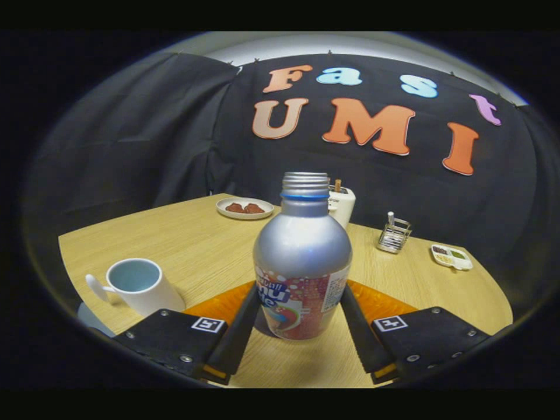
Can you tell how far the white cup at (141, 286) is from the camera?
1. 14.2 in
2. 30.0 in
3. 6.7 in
3
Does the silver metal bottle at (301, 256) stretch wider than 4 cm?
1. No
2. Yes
2
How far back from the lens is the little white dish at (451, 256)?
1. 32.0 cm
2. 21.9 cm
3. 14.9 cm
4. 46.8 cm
4
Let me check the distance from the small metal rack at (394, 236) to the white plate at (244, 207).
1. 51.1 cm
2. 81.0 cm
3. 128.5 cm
1
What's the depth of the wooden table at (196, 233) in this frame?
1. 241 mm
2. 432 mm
2
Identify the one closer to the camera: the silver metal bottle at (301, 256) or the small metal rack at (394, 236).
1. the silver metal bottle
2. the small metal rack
1
